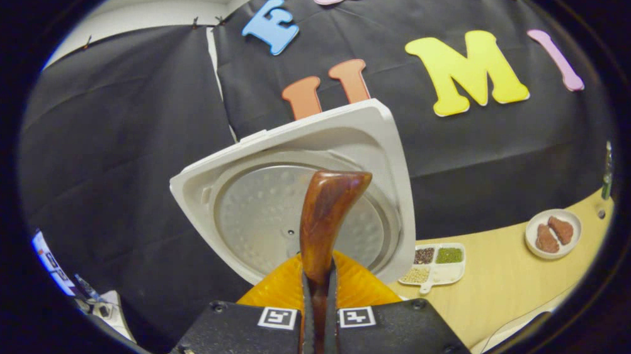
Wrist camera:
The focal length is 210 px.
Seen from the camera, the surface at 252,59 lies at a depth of 70.9 centimeters.
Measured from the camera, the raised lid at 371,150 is 13.8 centimeters away.
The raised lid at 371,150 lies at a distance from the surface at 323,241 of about 7.9 centimeters.
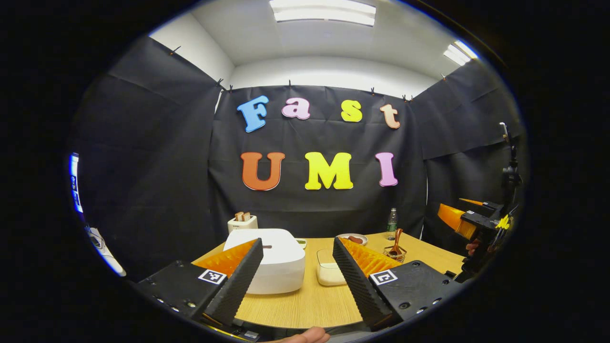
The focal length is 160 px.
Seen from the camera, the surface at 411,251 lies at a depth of 48.4 centimeters.
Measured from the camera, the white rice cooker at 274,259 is 30.6 centimeters away.
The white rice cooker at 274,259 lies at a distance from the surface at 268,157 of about 82.5 centimeters.
